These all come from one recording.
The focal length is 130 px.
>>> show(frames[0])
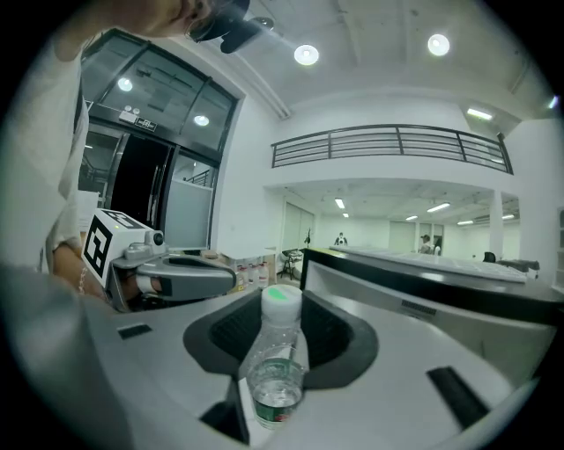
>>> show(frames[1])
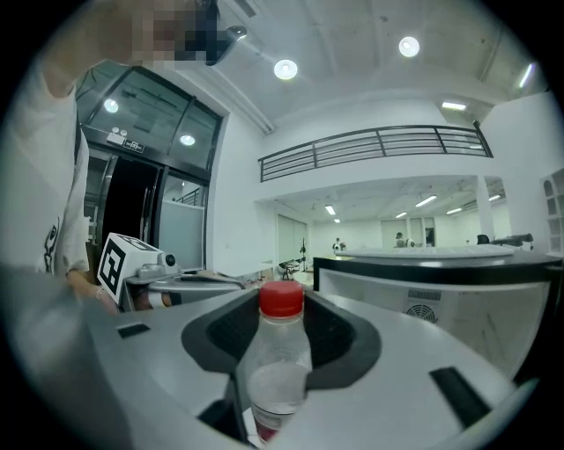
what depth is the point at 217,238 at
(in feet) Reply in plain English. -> From the lens, the point at 217,238 is about 8.0 feet away.
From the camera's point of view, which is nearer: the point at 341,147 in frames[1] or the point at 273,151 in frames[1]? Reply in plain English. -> Between the point at 341,147 in frames[1] and the point at 273,151 in frames[1], the one that comes first in depth is the point at 341,147 in frames[1].
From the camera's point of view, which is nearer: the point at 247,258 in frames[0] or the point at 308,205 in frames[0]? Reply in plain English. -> Comparing the point at 247,258 in frames[0] with the point at 308,205 in frames[0], the nearer to the camera is the point at 247,258 in frames[0].
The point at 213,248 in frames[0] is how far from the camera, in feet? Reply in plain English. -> The distance from the camera to the point at 213,248 in frames[0] is 8.0 feet.
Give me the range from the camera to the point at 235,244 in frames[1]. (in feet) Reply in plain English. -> By my estimate, the point at 235,244 in frames[1] is 9.3 feet from the camera.
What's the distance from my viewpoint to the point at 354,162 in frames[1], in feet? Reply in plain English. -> The picture puts the point at 354,162 in frames[1] at a depth of 7.8 feet.
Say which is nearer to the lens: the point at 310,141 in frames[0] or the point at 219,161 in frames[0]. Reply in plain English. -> Of the two, the point at 310,141 in frames[0] and the point at 219,161 in frames[0], the one nearest the camera is the point at 219,161 in frames[0].
